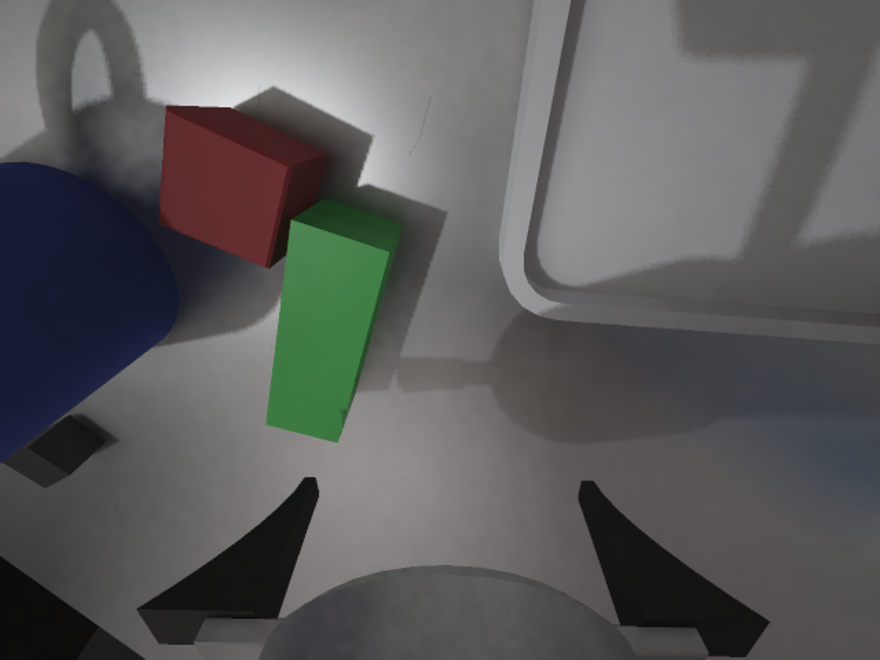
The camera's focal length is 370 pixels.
Sideways move to line up with the block at (327, 315), please.
Left 4.1 cm.

How far left/right must the TCP travel to sit in line with the tray at (699, 167)?
Right 8.4 cm.

What movement along the gripper's own three axes takes its tips to the block at (235, 180)?
Left 6.0 cm, up 10.3 cm and forward 1.4 cm.

Looking at the image, how far left or right of the fingertips is the block at (55, 451)?
Left 20.0 cm.

Along the approach vector, what's the offset from the TCP to the block at (55, 451)?
4.2 cm.

What's the lateral misalignment of the surface at (693, 13) relative to the jaws?
Right 6.9 cm.

Operator question: how far should I jog the arm left/right and up/down to center on the surface at (851, 366)?
Right 18.2 cm and up 2.3 cm.

Operator check: the surface at (107, 506) left or right of TCP?
Left.

